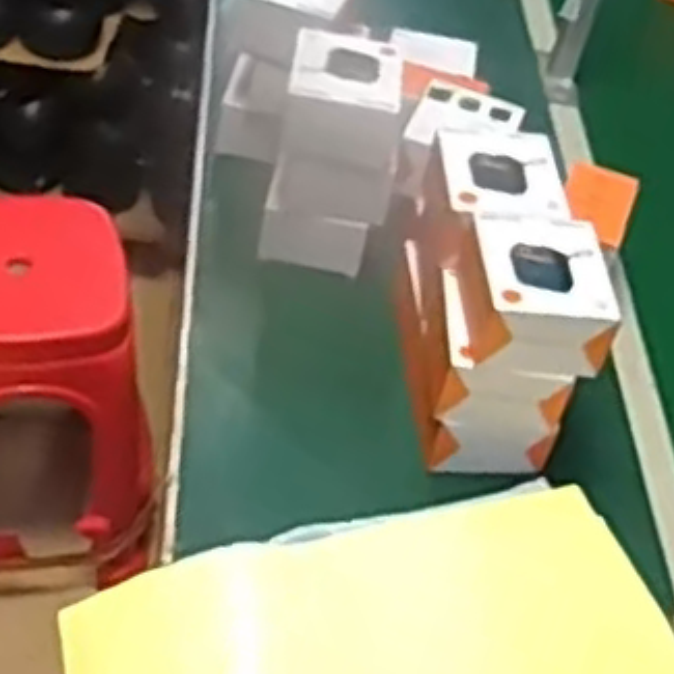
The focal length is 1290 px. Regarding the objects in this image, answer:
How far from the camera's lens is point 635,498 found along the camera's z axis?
1.064 m

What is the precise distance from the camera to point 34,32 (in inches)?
73.68

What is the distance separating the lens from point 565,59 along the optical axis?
4.774 feet

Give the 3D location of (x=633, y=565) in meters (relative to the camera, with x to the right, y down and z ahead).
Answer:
(0.220, 0.170, 0.986)

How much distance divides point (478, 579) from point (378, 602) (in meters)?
0.074

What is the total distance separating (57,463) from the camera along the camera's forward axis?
176.8 centimetres

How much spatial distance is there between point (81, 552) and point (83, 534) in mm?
25

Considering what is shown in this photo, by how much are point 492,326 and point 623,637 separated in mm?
242

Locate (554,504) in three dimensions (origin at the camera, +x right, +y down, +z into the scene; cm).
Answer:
(16.2, 12.6, 98.7)

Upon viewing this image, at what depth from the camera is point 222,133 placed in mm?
1291

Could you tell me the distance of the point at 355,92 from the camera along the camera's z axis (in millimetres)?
1104

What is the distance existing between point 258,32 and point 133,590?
1.926 feet

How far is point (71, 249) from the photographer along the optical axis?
1.528 metres

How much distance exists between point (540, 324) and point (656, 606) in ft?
0.741

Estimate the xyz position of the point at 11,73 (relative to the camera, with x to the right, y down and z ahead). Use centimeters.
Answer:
(-48.8, -39.5, 190.3)

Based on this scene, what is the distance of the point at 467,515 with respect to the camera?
0.964m

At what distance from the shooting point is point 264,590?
926 mm
